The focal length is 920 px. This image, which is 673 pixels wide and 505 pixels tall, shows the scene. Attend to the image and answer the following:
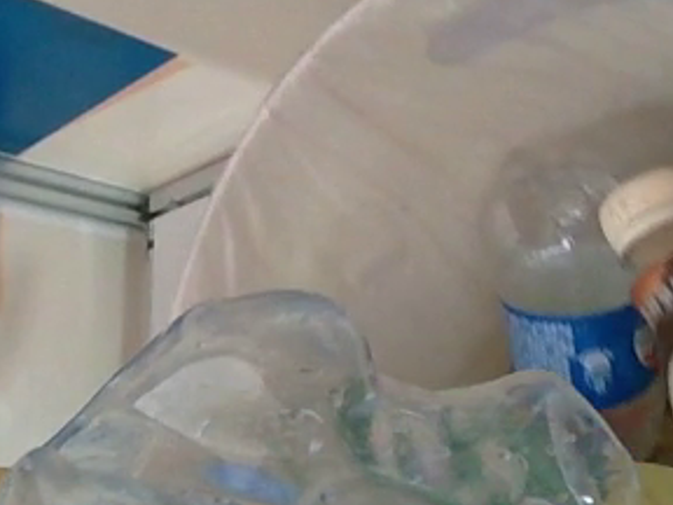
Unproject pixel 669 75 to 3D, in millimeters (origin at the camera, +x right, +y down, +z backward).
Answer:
(109, -58, -300)

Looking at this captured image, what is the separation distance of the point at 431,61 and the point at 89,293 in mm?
665

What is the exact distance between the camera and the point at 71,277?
88.4 cm

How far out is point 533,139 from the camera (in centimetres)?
34.0

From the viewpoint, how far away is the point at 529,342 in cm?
34.3

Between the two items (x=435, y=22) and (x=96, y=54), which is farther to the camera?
(x=96, y=54)

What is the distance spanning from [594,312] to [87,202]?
657 millimetres

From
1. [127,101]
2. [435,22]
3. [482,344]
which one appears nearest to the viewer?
[435,22]

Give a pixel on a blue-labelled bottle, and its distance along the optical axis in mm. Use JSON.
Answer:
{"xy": [569, 302], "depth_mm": 342}

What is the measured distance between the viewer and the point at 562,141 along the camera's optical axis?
34.4 centimetres

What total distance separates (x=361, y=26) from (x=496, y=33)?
0.143ft

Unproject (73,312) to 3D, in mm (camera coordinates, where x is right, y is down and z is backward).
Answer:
(-252, 56, -879)

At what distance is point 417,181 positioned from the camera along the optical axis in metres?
0.339

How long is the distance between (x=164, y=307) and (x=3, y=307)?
0.475ft

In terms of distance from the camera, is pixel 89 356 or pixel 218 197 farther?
pixel 89 356

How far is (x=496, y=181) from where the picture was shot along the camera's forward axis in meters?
0.354

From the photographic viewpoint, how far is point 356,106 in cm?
30.5

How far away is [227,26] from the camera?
2.042 feet
